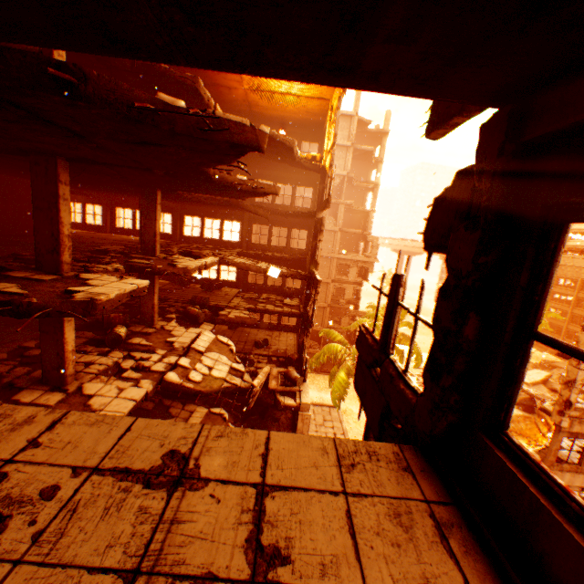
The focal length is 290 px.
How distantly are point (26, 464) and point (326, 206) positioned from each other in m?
13.3

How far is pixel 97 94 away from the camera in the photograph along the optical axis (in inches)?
116

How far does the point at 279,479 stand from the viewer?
6.60ft

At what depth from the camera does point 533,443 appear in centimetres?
2736

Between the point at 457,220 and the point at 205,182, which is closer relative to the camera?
the point at 457,220

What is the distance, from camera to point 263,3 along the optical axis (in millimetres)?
1309

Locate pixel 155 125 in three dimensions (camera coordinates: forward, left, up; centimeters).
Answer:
(344, 161, 196)

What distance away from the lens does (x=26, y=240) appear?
12.4m

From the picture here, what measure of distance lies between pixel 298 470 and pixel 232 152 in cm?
412

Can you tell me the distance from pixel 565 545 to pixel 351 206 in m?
38.3

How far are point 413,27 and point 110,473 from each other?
3.02 m

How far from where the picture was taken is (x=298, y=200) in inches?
1330

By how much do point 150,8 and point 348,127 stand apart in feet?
118

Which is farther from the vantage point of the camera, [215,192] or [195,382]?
[215,192]

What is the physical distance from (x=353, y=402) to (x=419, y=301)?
1264 inches

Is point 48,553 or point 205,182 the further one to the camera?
point 205,182

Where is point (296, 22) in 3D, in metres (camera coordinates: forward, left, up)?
(1.40, -0.02, 1.30)

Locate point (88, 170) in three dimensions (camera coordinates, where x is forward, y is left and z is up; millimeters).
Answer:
(7941, 5547, 3313)

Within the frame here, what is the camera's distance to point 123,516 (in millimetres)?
1642

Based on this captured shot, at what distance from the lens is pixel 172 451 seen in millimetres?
2145

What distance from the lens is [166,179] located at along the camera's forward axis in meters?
7.89

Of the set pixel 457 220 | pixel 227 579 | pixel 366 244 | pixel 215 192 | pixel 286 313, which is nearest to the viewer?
pixel 227 579

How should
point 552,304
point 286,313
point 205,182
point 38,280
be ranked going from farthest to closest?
point 552,304, point 286,313, point 205,182, point 38,280
